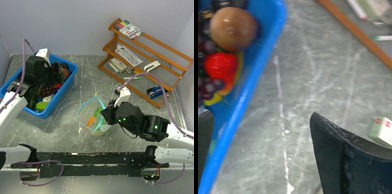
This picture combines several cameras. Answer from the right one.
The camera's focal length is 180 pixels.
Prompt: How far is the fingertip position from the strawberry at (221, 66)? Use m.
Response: About 0.183m

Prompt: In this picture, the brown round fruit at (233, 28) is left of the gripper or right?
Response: Left

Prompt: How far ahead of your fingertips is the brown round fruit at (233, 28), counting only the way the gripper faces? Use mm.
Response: About 179mm

